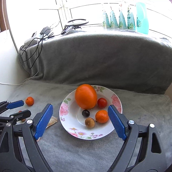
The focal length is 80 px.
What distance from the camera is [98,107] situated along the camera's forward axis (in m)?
0.248

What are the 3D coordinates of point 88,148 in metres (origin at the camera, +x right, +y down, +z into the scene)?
(0.010, 0.159, 0.162)

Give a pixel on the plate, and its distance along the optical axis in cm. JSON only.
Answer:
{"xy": [105, 133], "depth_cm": 16.2}

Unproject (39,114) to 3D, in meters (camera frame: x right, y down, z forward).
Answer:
(-0.054, 0.035, 0.080)

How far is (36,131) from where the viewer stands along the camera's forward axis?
58 millimetres

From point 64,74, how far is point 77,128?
24.5 cm

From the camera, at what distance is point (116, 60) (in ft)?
0.796

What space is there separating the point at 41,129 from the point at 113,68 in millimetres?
265

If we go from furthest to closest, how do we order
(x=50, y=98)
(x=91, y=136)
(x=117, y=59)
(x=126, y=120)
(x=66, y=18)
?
1. (x=66, y=18)
2. (x=50, y=98)
3. (x=117, y=59)
4. (x=91, y=136)
5. (x=126, y=120)

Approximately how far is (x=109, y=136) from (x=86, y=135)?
6.5cm

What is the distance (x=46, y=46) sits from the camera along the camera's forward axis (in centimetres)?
28.3

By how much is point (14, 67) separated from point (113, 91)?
0.585 meters

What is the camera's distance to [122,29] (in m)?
0.439

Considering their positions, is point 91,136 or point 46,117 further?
point 91,136

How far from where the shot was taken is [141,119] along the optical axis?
0.189 metres

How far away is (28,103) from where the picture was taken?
275mm

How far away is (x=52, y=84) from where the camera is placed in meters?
0.367

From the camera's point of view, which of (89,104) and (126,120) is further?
(89,104)
